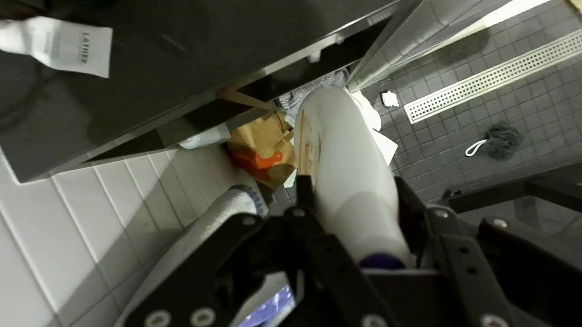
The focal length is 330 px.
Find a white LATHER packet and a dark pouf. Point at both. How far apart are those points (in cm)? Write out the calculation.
White LATHER packet: at (79, 48), depth: about 32.2 cm
Dark pouf: at (502, 141), depth: about 119.2 cm
Offset in the image plane: about 95.9 cm
Depth offset = 119.2 - 32.2 = 87.0 cm
Total distance = sqrt(offset in the image plane^2 + depth offset^2) = sqrt(95.9^2 + 87.0^2) = 129.5 cm
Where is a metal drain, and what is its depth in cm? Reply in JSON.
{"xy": [491, 74], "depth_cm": 118.2}
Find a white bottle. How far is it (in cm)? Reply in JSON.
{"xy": [352, 149], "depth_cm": 15.7}
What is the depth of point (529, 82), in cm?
117.1
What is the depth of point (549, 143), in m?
1.188
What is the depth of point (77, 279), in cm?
37.3
